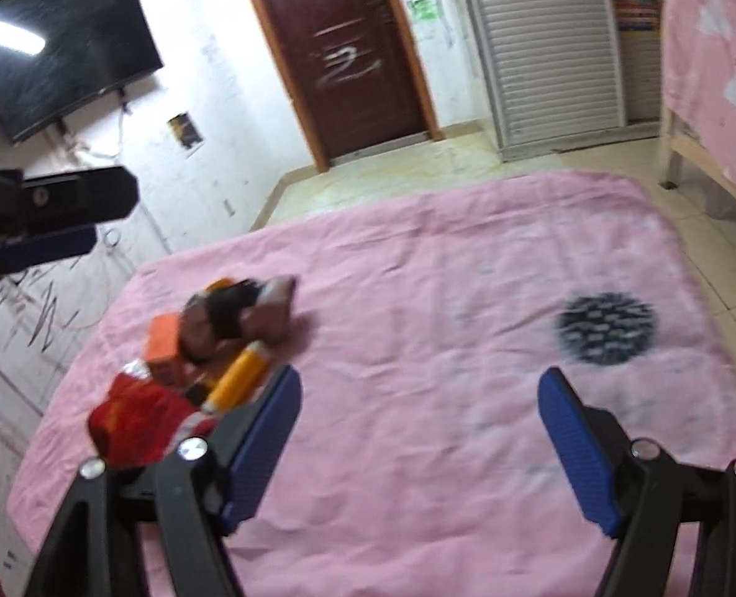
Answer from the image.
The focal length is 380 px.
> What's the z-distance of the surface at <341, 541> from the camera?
143 millimeters.
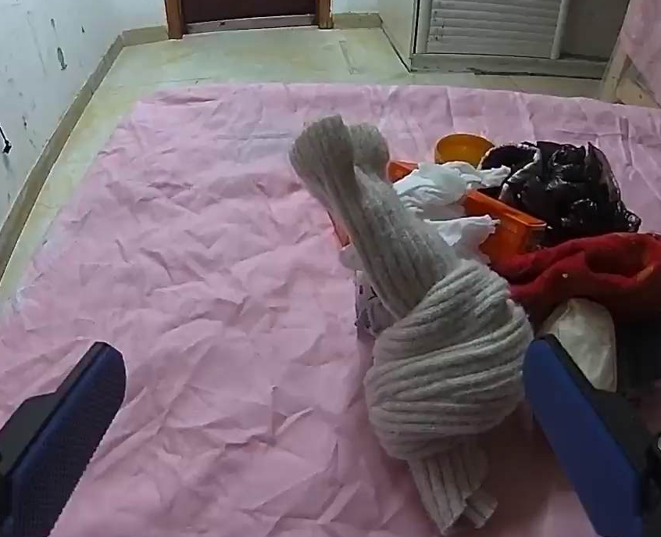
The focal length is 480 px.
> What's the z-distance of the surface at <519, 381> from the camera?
145 millimeters.
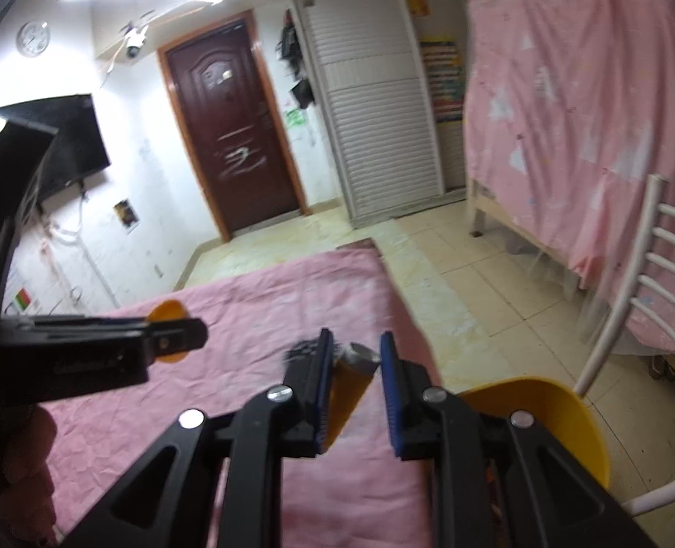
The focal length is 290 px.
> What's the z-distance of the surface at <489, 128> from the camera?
1171 millimeters.
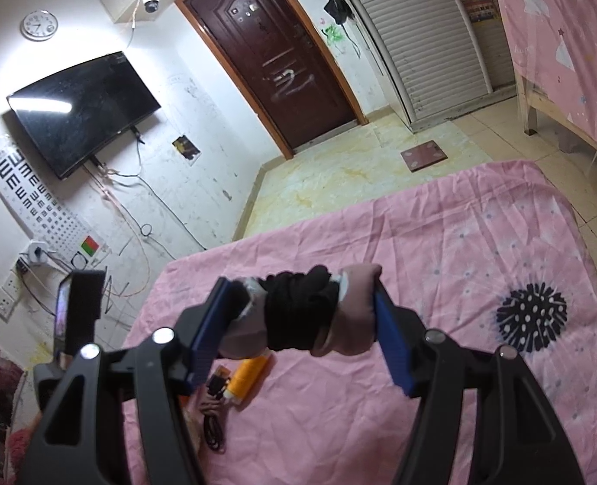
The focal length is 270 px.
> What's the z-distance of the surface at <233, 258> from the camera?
351 millimeters.
